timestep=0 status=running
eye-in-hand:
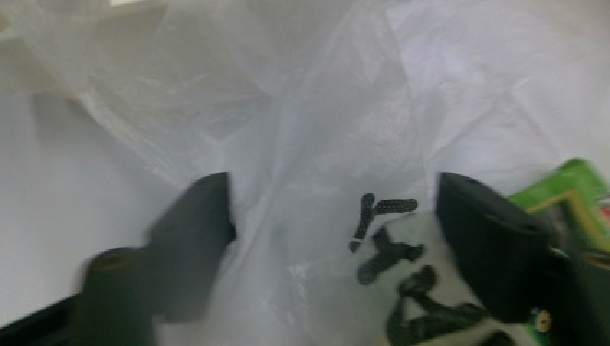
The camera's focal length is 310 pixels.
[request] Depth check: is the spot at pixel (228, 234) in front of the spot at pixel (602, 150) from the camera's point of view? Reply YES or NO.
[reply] YES
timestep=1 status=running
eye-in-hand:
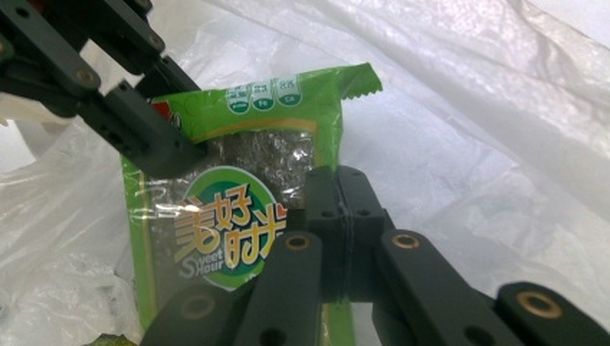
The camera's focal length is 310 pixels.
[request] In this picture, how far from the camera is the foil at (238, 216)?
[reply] 11.2cm
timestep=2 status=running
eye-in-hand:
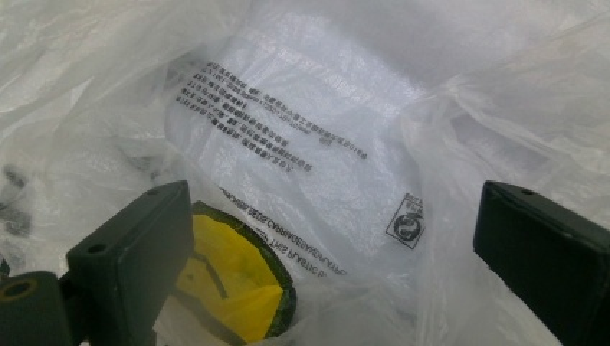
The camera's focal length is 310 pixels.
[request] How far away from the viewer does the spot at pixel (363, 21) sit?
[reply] 16.8cm
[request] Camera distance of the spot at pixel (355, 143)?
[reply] 15.0cm
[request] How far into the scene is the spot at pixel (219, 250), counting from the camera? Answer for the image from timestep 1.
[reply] 11.4cm
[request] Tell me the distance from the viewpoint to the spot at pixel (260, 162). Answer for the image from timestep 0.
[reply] 16.3cm
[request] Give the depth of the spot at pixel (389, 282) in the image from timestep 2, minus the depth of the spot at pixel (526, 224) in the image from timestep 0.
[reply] 6.2cm
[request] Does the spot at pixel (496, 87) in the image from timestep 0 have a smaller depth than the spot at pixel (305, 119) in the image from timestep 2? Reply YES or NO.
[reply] NO
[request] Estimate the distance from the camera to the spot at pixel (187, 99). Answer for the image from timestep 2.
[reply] 16.0cm
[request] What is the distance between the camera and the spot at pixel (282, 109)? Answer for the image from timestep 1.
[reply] 10.6cm
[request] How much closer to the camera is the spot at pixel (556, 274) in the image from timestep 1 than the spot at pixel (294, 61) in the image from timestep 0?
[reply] 5.1cm
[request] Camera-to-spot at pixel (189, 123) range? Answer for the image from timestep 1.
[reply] 12.6cm
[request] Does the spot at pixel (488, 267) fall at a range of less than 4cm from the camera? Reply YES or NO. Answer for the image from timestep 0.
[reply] NO
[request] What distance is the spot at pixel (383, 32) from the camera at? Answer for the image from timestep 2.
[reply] 16.6cm
